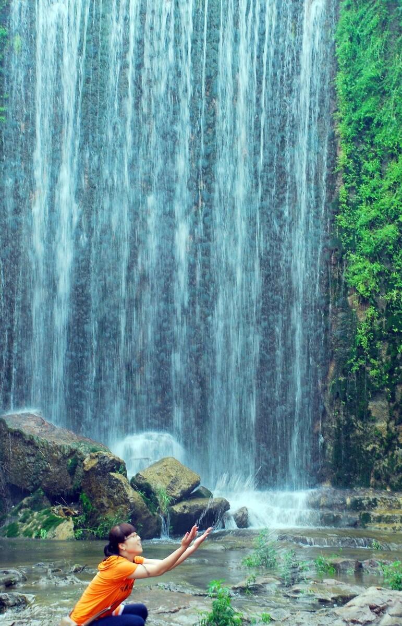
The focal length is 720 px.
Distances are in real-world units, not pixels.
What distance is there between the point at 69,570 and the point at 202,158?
10469 mm

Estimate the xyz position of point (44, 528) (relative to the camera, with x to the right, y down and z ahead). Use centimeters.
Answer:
(-239, 329, 1107)

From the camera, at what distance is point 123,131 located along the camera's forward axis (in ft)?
54.2

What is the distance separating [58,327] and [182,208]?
12.4ft

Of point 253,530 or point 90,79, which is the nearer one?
point 253,530

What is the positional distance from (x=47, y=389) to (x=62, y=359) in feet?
2.42

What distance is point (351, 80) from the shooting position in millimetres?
14570

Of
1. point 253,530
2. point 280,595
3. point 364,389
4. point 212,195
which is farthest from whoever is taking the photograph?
point 212,195

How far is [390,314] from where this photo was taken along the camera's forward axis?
13156 mm

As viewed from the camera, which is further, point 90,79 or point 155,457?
point 90,79

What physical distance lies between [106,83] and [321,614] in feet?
45.5

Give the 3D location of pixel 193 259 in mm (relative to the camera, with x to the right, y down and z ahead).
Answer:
(-170, -1176, 15781)

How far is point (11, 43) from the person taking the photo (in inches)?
673

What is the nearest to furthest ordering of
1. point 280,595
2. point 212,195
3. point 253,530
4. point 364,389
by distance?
point 280,595 → point 253,530 → point 364,389 → point 212,195

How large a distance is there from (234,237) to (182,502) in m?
6.47

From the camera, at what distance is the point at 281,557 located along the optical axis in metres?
8.13

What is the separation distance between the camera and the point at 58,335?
51.8ft

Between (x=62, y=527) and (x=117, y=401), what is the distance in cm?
465

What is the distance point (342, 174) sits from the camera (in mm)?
14328

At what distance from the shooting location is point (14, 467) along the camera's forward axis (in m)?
12.4

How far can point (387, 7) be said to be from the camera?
14.4 meters

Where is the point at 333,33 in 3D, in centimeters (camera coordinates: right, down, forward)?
(278, -586, 1520)

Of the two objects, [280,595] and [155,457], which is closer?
[280,595]
